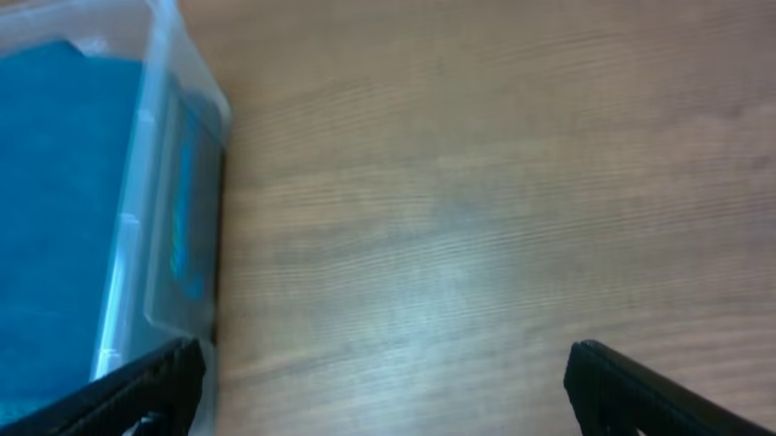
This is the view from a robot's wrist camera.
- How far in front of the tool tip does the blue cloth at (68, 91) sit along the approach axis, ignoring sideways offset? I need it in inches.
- 9.8 inches
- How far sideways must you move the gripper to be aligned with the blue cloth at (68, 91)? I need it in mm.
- 252 millimetres left
